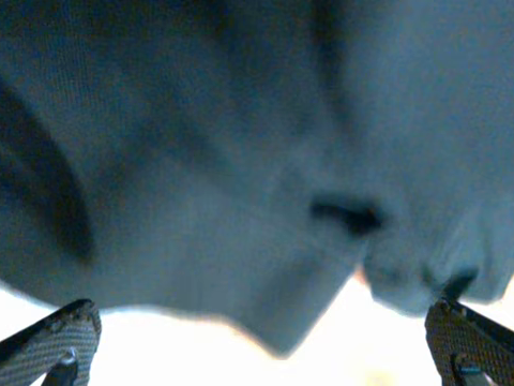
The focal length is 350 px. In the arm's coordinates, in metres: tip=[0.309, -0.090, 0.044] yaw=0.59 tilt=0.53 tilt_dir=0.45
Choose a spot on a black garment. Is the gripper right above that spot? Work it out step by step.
Black garment: at (187, 154)
Going straight down, the gripper lands at: (191, 216)
Offset right in the picture ≈ 0.001 m
Offset up in the picture ≈ 0.026 m
Picture right, in the arm's axes = (cos(yaw), sin(yaw)) = (cos(0.59), sin(0.59)) = (0.831, 0.556)
Picture up, in the arm's axes = (-sin(yaw), cos(yaw)) = (-0.556, 0.831)
Move = offset right × picture right + offset up × picture up = 0.001 × (0.831, 0.556) + 0.026 × (-0.556, 0.831) = (-0.014, 0.022) m
Target = tip + move = (0.309, -0.090) + (-0.014, 0.022) = (0.295, -0.068) m
Length of the move = √((-0.014)² + 0.022²) = 0.026 m
Lined up (within 0.02 m)? 0.026 ≥ 0.02, so no
